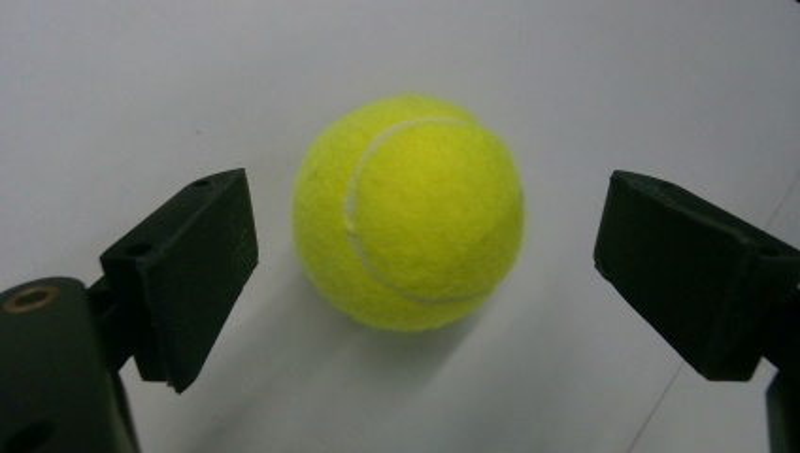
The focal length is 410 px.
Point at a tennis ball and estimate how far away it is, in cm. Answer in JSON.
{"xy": [410, 214], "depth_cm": 9.1}
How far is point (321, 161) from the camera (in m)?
0.102
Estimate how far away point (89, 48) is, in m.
0.164
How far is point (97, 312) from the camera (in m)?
0.064
